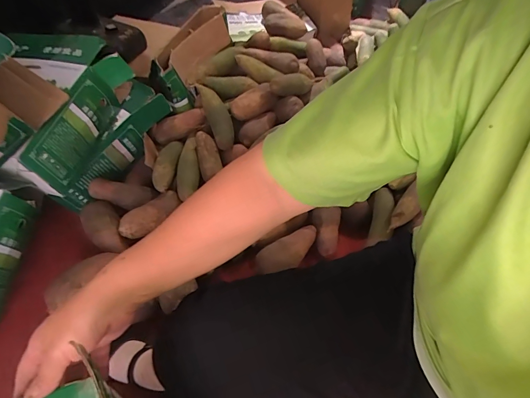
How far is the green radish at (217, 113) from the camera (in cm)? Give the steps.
Endpoints: (200, 84), (226, 150)
Actual size ≈ 18.5 cm
Apparent size = √((226 - 200)² + (150 - 84)²) = 71 px
Focal length ≈ 360 px
Distance from the camera = focal length · actual size / apparent size = 360 · 18.5 / 71 = 93.8 cm
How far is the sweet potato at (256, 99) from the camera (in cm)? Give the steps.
Endpoints: (231, 114), (274, 94)
Actual size ≈ 13.0 cm
Apparent size = √((274 - 231)² + (114 - 94)²) = 47 px
Distance from the camera = focal length · actual size / apparent size = 360 · 13.0 / 47 = 99.6 cm
